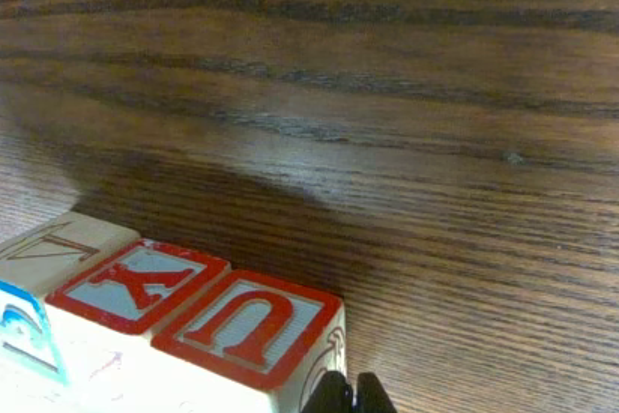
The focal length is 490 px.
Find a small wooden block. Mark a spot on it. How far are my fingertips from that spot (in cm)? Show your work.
Where the fingertips would meet: pixel (346, 396), depth ≈ 9.5 cm
Small wooden block: pixel (15, 272), depth ≈ 11.3 cm
Ahead = object depth − fingertip depth = 11.3 − 9.5 = 1.8 cm
Right of the fingertips ≈ -7.7 cm
Down from the fingertips ≈ -2.2 cm
Total distance = √(ahead² + right² + down²) = √(1.8² + (-7.7)² + (-2.2)²) = 8.2 cm
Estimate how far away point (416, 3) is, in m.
0.074
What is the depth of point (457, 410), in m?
0.107
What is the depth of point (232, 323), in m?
0.099
